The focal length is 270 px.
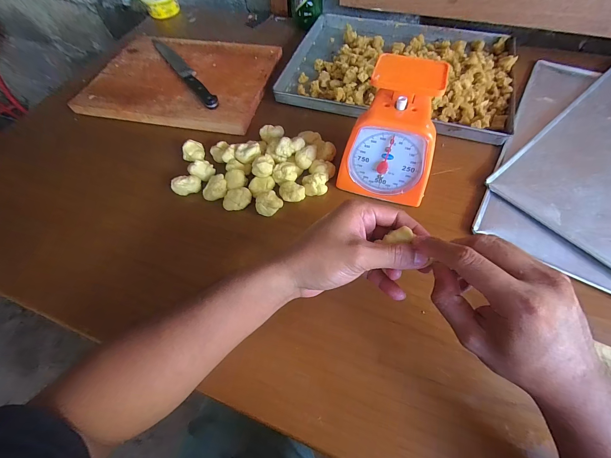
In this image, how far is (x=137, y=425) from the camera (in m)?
0.24

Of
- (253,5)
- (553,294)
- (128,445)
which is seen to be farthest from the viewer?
(128,445)

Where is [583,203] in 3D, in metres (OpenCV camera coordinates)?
(0.384, -0.035, 0.369)

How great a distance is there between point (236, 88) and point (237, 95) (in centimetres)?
2.4

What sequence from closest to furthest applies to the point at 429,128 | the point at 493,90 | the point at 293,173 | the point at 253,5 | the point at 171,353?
the point at 171,353 < the point at 429,128 < the point at 293,173 < the point at 493,90 < the point at 253,5

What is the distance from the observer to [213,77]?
53.7cm

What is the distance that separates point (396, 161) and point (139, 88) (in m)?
0.53

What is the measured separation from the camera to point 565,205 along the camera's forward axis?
36.8 centimetres

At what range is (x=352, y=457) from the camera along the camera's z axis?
0.25 metres

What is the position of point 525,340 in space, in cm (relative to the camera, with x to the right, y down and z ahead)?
(14.4, 7.3, 17.4)

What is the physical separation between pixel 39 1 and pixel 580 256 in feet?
6.57

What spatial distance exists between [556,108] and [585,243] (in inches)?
10.99

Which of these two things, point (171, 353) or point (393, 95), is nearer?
point (171, 353)

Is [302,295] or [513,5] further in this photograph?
[513,5]

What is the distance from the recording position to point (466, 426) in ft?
0.86

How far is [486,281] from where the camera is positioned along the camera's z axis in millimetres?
182

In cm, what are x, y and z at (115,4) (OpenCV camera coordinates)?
(-69.8, -82.5, 98.4)

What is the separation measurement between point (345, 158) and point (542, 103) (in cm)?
41.3

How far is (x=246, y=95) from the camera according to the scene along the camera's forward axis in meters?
0.51

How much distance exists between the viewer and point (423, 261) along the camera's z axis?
0.781 feet

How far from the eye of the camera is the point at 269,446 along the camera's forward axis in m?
0.39

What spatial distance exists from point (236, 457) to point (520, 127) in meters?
0.68
